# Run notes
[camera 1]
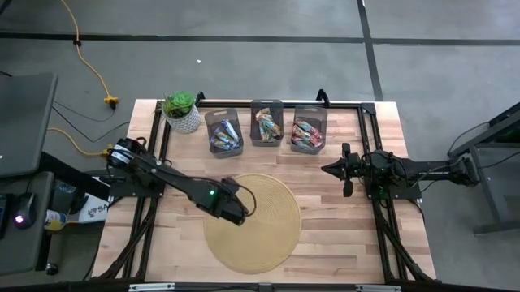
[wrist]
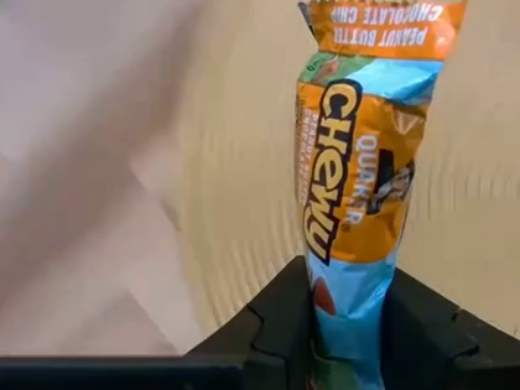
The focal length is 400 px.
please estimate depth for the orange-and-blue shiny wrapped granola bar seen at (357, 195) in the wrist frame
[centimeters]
About 7.0 centimeters.
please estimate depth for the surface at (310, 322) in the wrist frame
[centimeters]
About 8.1 centimeters.
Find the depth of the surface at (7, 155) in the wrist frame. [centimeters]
About 20.1 centimeters.
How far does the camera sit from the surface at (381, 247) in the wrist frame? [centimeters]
About 7.3 centimeters.
